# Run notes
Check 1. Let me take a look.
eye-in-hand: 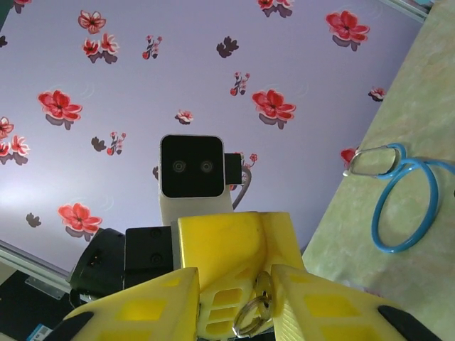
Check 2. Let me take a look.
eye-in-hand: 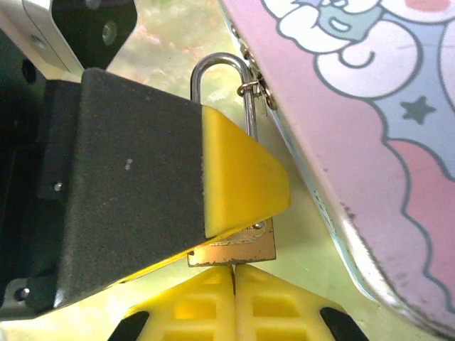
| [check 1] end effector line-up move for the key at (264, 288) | 10 millimetres to the right and 3 millimetres down. |
